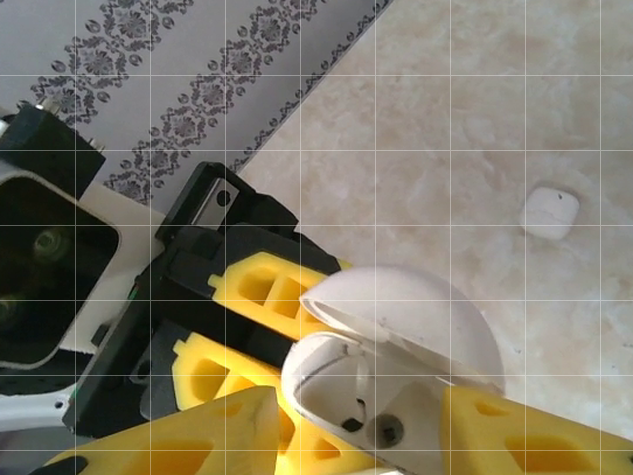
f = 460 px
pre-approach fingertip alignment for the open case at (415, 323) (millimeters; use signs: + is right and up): +11, +18
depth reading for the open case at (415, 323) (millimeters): 90
